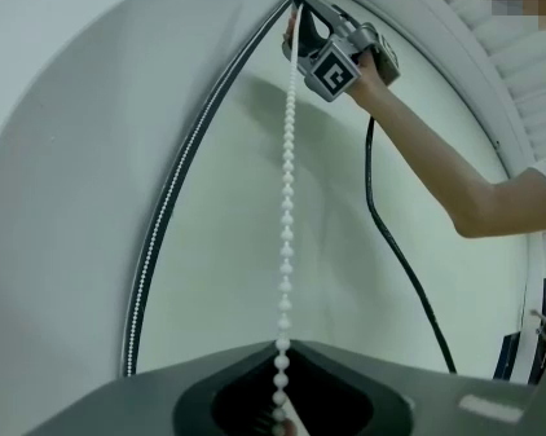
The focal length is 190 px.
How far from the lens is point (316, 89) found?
0.254 metres

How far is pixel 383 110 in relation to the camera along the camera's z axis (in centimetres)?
23.2

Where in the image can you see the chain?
(287, 203)

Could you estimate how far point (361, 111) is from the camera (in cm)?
39.6

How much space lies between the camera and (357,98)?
24.9cm

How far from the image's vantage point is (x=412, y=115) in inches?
8.58

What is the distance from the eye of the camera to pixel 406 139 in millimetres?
223

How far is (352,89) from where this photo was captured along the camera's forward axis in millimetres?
244

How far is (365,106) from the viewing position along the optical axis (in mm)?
248
